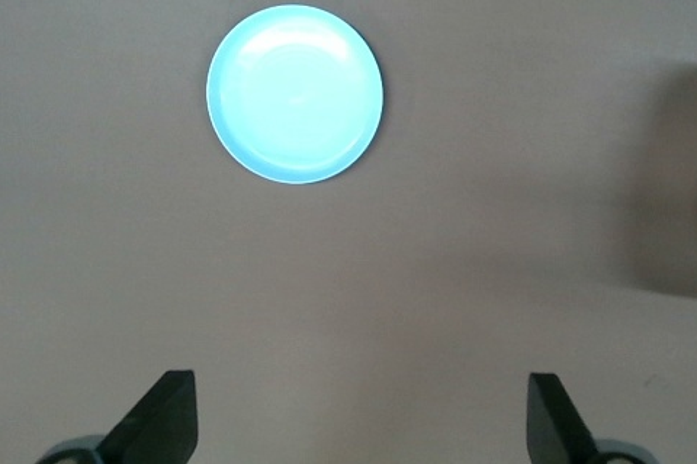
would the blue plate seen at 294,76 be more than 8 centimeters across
Yes
